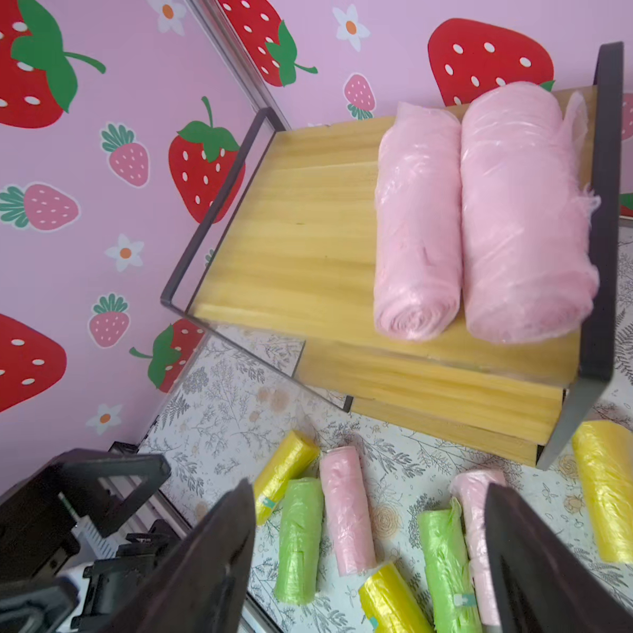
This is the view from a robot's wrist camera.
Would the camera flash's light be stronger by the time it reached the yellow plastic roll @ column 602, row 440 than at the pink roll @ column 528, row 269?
no
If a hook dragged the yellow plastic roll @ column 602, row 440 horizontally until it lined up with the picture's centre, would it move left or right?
left
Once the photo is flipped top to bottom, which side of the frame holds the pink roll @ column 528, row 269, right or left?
right
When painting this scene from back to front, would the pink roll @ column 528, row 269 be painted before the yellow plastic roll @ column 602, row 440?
no
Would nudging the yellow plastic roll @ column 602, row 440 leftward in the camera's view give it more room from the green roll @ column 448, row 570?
no
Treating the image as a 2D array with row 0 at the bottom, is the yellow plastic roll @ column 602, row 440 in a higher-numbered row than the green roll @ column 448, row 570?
yes
